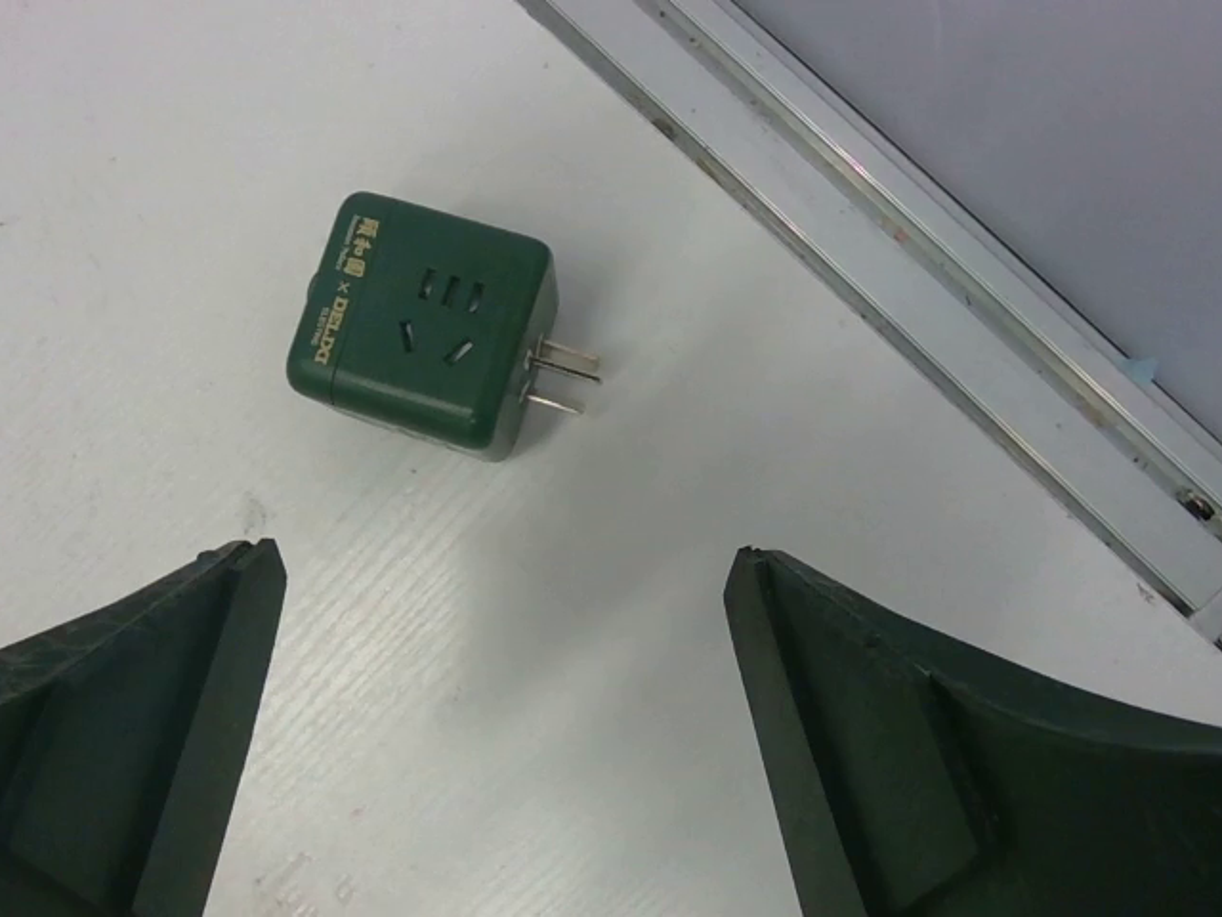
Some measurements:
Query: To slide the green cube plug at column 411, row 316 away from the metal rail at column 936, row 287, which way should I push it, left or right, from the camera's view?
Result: left
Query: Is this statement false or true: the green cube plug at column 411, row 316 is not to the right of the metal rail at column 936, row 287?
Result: true
